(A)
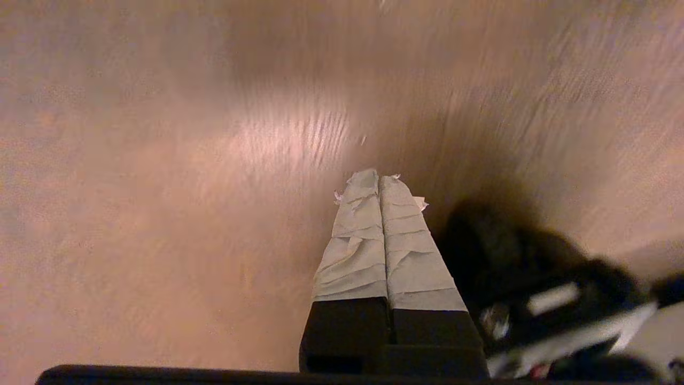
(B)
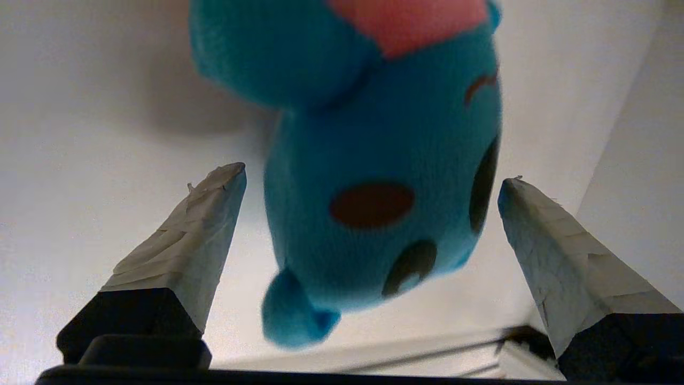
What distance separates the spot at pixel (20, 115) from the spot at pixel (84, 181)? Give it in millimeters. About 29 mm
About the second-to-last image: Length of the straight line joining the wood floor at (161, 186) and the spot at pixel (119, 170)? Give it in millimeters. About 46 mm
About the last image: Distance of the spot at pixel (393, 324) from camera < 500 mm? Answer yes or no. Yes
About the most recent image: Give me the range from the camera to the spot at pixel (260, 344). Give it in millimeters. About 220 mm
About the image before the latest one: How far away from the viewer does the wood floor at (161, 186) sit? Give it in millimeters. About 405 mm
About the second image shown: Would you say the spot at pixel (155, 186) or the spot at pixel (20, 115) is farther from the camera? The spot at pixel (155, 186)
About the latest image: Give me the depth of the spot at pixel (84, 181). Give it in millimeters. About 136 mm
